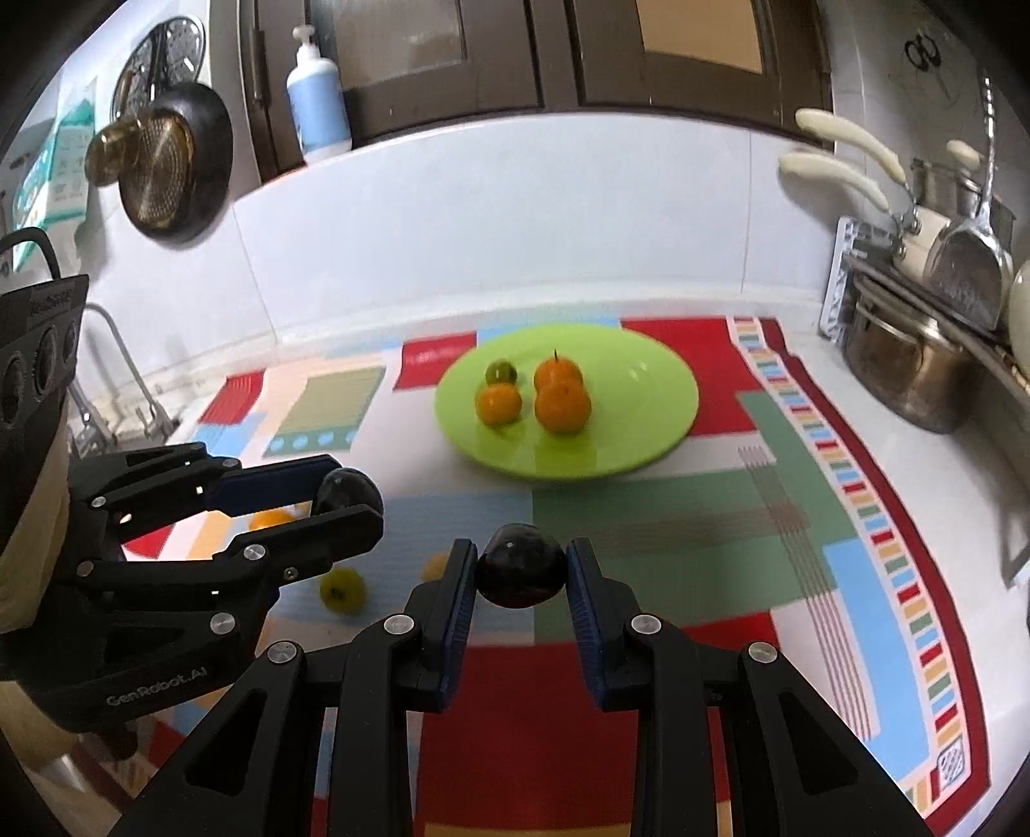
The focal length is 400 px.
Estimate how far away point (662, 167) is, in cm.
30.6
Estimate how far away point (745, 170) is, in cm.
29.2
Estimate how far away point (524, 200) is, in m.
0.338
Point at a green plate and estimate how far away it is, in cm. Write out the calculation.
Position in the image: (642, 391)
Endpoints: (435, 402), (698, 402)
Size in pixels = 698 - 435 = 263 px
Physical size ≈ 21.0 cm
Distance = focal length × physical size / size in pixels = 400 × 21.0 / 263 = 31.9 cm
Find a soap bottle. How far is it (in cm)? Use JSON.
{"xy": [330, 134], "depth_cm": 28.6}
